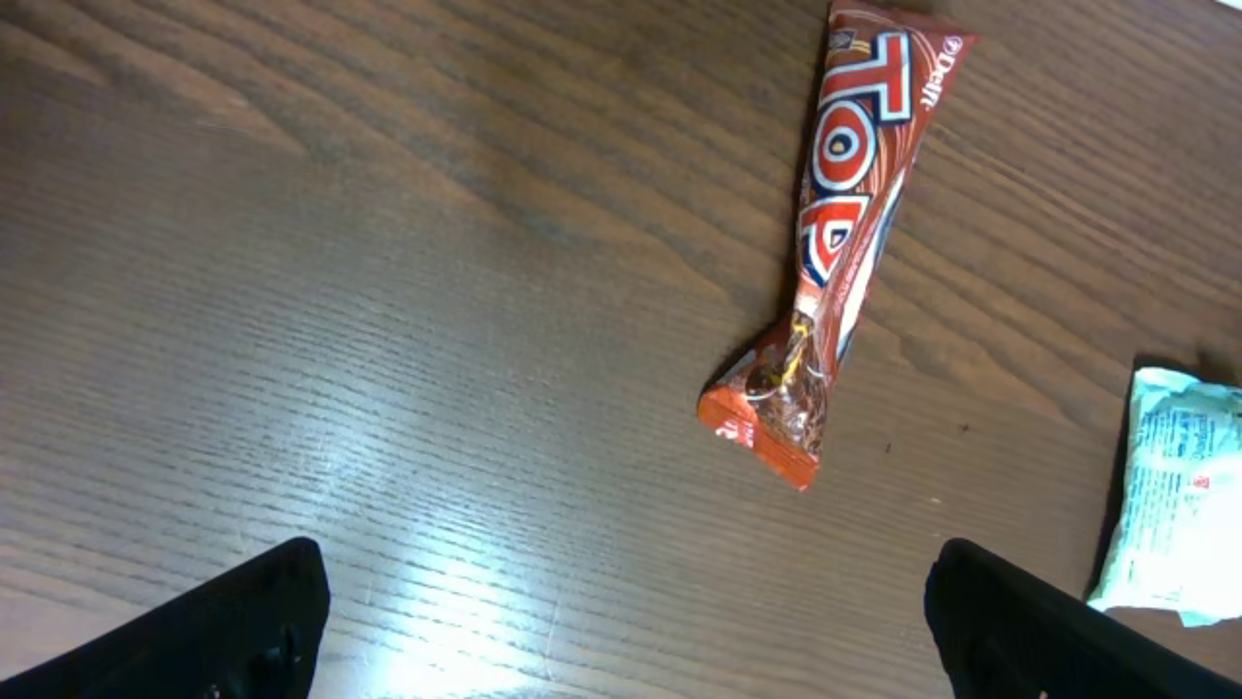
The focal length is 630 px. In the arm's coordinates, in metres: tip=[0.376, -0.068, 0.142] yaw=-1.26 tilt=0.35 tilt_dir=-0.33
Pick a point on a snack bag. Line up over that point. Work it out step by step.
Snack bag: at (1175, 554)
Going straight down, the gripper lands at: (538, 370)
Gap right in the picture ≈ 0.295 m
Gap up in the picture ≈ -0.094 m
Picture right, in the arm's axes = (cos(yaw), sin(yaw)) = (cos(-1.26), sin(-1.26)) = (0.306, -0.952)
Picture up, in the arm's axes = (-sin(yaw), cos(yaw)) = (0.952, 0.306)
Move = gap right · picture right + gap up · picture up = 0.295 · (0.306, -0.952) + (-0.094) · (0.952, 0.306) = (0.001, -0.310) m
Target = tip + move = (0.376, -0.068) + (0.001, -0.310) = (0.377, -0.378) m
Distance to move = √(0.001² + (-0.310)²) = 0.310 m
Already lined up (within 0.02 m)? 0.310 ≥ 0.02, so no
